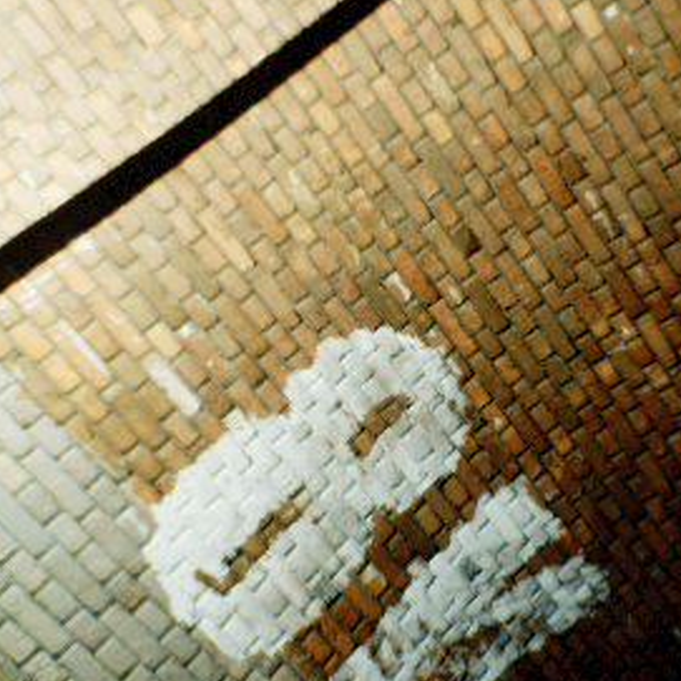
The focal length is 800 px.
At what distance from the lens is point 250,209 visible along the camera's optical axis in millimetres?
3438

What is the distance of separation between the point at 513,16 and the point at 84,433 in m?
2.37

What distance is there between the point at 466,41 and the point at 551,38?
351 mm

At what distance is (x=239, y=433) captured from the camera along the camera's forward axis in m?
3.43

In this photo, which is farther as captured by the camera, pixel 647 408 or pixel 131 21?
pixel 647 408

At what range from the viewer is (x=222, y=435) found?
3.39 meters

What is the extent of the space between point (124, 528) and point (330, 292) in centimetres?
127

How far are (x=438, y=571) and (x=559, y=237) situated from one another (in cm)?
165

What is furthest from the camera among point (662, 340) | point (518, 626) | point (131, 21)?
point (518, 626)

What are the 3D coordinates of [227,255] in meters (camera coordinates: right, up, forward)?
(-0.45, 0.36, 3.42)

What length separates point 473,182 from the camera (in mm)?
3496

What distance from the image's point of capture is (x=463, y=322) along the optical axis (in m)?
3.67

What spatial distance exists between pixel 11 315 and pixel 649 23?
2684mm

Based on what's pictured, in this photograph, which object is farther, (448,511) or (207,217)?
(448,511)

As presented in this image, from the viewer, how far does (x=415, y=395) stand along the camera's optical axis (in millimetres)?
3692

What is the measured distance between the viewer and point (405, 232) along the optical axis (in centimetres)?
356

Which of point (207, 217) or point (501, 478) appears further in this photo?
point (501, 478)

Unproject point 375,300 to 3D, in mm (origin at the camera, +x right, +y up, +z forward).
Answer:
(175, 182, 3597)

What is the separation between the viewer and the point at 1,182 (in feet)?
9.55

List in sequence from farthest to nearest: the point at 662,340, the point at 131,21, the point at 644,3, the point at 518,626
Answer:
the point at 518,626 → the point at 662,340 → the point at 131,21 → the point at 644,3

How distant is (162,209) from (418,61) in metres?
1.23

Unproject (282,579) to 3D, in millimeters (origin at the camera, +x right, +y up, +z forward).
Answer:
(-225, -1007, 3454)

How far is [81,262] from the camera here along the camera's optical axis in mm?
3212
